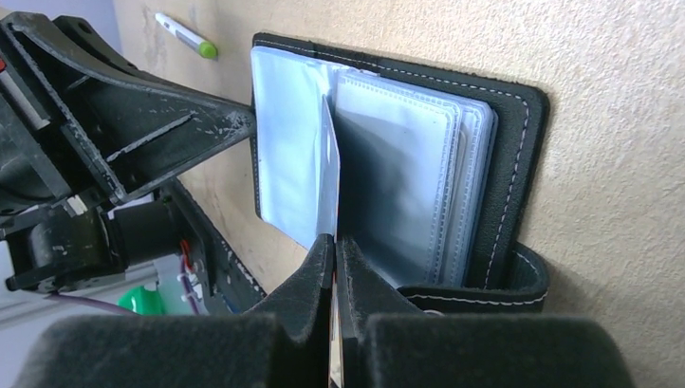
Query: The spot at pixel (540, 304) is how far from the camera in millimetres? Answer in JSON.
Result: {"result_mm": 103}
Query: I'm trying to tell which is farther from the camera, the spot at pixel (540, 88) or the spot at pixel (673, 77). Answer in JSON.
Result: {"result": "spot at pixel (540, 88)"}
Query: What is the distance between the camera and the spot at pixel (417, 146) in millimetres? Answer in JSON.
Result: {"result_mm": 126}
Query: Which lies at the greater depth: the spot at pixel (278, 9) or the spot at pixel (558, 44)? Answer in JSON.
Result: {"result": "spot at pixel (278, 9)"}
Query: The spot at pixel (672, 20) is how far from the camera in millimetres? Answer in JSON.
Result: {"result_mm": 76}
